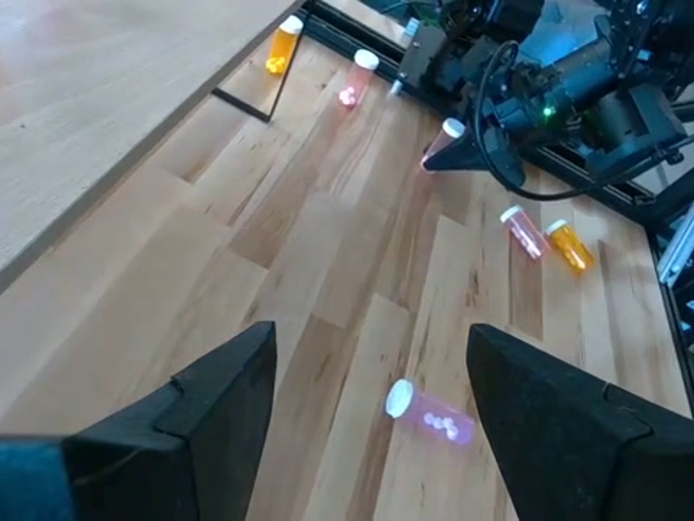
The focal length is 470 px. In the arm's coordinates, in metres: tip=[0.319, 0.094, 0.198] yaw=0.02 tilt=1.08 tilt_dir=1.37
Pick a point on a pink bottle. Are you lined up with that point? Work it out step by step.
Pink bottle: pixel (414, 407)
Going straight down, the gripper lands: below the image
Offset right in the image ≈ 0.132 m
Offset up in the image ≈ 0.084 m
Image right, in the arm's axes = (cos(yaw), sin(yaw)) = (cos(0.02), sin(0.02)) = (1.000, 0.020)
Image up, in the arm's axes = (-sin(yaw), cos(yaw)) = (-0.020, 1.000)
Move = offset right × image right + offset up × image up = 0.132 × (1.000, 0.020) + 0.084 × (-0.020, 1.000) = (0.130, 0.087) m
Goal = tip + move = (0.319, 0.094) + (0.130, 0.087) = (0.449, 0.181) m
Length of the move = √(0.130² + 0.087²) = 0.156 m
Lined up (within 0.02 m)? 0.156 ≥ 0.02, so no
